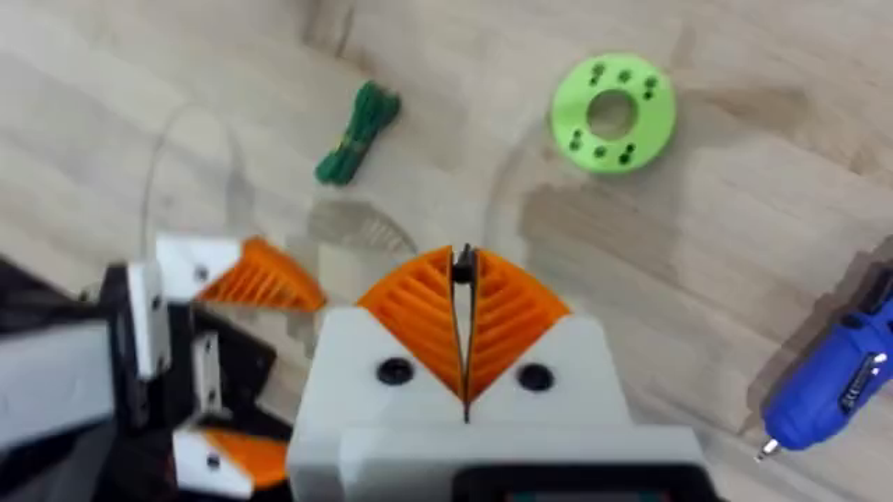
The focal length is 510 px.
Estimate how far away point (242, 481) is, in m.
0.323
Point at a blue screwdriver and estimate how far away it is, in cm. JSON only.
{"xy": [844, 371], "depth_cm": 36.2}
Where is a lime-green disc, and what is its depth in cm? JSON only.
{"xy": [611, 71], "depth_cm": 37.6}
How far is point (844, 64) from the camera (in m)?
0.362
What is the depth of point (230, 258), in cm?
29.1
